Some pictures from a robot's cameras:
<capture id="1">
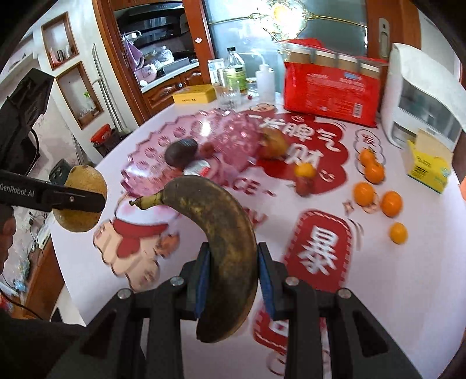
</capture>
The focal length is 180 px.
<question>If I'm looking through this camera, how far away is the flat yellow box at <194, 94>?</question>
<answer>~22.8 in</answer>
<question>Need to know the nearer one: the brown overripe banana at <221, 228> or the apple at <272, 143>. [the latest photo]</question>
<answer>The brown overripe banana</answer>
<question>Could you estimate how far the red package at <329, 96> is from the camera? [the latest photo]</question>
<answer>~14.4 in</answer>
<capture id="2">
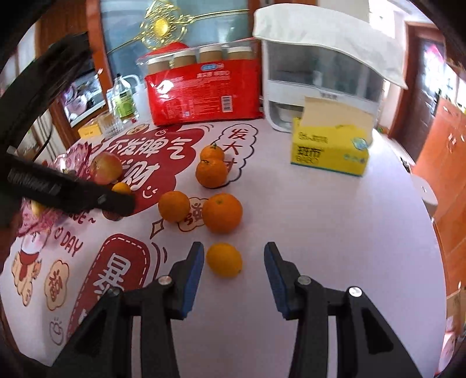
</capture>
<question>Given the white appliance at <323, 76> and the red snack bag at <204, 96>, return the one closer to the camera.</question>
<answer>The white appliance</answer>
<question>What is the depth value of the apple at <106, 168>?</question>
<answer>~10.0 in</answer>
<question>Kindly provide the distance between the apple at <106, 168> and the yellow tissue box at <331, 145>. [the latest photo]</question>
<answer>~14.8 in</answer>
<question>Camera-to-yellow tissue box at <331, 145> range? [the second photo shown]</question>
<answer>~9.1 in</answer>
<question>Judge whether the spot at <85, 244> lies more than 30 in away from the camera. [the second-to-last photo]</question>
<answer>No</answer>
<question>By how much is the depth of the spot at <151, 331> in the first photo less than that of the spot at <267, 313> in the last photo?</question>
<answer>3.7 in</answer>
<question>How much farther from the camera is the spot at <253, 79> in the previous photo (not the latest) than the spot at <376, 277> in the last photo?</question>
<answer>15.2 in</answer>
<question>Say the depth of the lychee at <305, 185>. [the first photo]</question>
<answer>~10.3 in</answer>
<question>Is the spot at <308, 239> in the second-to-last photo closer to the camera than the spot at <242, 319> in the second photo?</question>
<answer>No</answer>
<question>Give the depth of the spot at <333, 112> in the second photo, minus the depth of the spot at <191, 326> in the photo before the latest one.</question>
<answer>2.2 in</answer>
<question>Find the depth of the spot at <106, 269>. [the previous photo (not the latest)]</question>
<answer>~9.8 in</answer>
